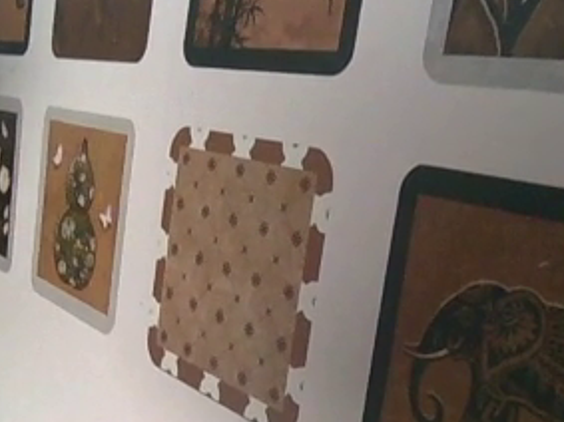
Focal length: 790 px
- What's the depth to the spot at pixel (76,339)? Answer in cm. No need to be exact.
= 15
- depth from camera for the spot at pixel (563,251)
Answer in cm. No need to be exact.
= 8
- Is the spot at pixel (553,130) nearer to the point the photo was taken from than the spot at pixel (226,239)? Write 1 for yes and 0 for no.
= 1
- the depth at the spot at pixel (399,391)? Answer in cm. No need to be exact.
= 9
- How far does the spot at pixel (262,343) lie from the point of view of this shot? Answer in cm. No need to be exact.
= 11
- Please verify whether the lens is less than 6 cm from the spot at pixel (413,66). Write 1 for yes and 0 for no.
= 0
